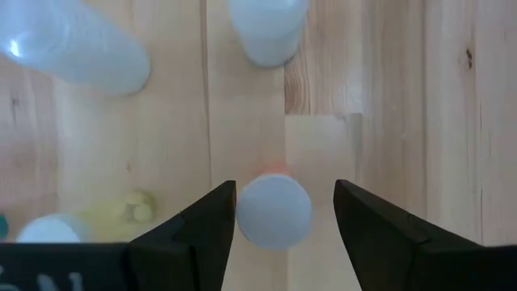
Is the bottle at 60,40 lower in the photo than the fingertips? no
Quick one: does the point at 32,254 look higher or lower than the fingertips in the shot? lower
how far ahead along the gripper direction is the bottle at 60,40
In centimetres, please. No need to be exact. 1
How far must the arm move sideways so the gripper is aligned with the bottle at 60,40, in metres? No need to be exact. left 0.09
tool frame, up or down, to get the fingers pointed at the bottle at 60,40 up
